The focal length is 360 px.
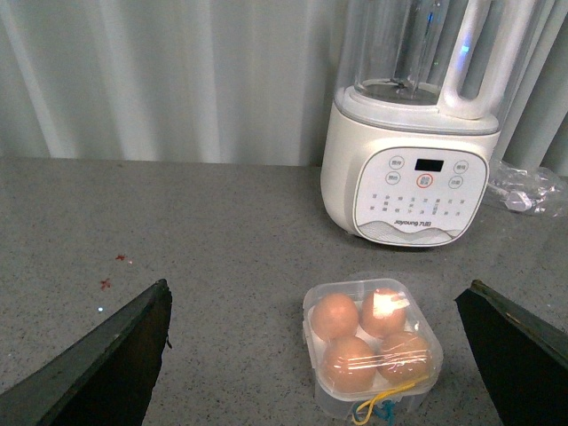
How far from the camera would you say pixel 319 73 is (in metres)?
0.598

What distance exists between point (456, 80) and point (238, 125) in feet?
1.222

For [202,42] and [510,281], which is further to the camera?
[202,42]

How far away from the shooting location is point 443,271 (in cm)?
45.0

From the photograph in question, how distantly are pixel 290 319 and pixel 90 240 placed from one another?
287 millimetres

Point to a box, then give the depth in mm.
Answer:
(372, 348), 294 mm

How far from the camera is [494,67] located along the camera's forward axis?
378 mm

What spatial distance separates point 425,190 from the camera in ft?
1.347

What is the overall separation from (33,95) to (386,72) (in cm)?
58.4

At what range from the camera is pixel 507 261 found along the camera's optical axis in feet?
1.555

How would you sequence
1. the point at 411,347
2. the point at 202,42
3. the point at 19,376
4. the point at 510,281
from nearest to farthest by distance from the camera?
the point at 411,347, the point at 19,376, the point at 510,281, the point at 202,42

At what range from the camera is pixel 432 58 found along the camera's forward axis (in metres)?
0.448

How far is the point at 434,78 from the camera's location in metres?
0.438

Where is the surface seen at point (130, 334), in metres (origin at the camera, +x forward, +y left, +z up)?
(0.076, 0.033, -0.025)

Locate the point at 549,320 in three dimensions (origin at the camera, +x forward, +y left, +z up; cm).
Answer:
(39.2, -29.7, -11.4)

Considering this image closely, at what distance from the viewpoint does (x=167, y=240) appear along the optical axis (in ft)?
1.551

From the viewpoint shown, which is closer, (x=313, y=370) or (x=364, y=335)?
(x=313, y=370)

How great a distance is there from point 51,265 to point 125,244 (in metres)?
0.085
